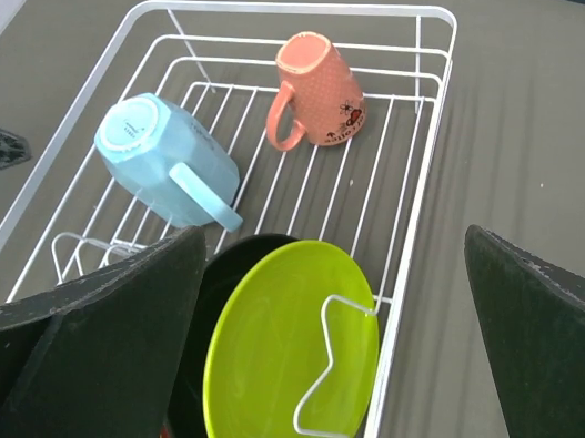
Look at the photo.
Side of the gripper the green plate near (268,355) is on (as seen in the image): left
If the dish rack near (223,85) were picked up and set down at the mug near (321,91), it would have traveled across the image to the right.
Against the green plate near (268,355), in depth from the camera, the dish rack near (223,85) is farther.
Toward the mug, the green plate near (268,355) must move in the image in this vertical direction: up.
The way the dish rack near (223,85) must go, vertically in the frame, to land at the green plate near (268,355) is down.
